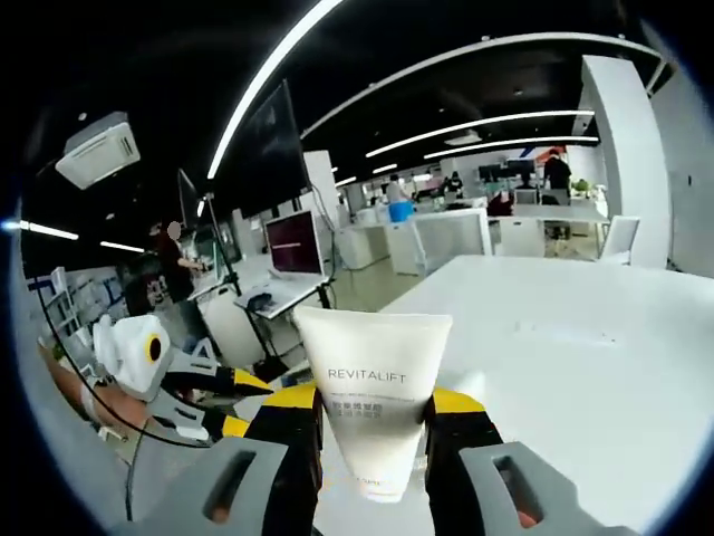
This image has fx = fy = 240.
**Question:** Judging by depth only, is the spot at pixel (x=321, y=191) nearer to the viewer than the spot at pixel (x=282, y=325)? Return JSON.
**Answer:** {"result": false}

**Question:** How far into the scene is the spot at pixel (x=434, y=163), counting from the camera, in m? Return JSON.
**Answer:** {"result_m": 5.41}

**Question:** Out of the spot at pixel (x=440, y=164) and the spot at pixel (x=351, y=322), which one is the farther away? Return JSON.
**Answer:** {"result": "spot at pixel (x=440, y=164)"}

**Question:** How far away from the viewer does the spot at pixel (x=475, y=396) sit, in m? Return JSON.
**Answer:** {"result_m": 0.36}

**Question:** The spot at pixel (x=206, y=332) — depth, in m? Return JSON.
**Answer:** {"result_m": 1.53}

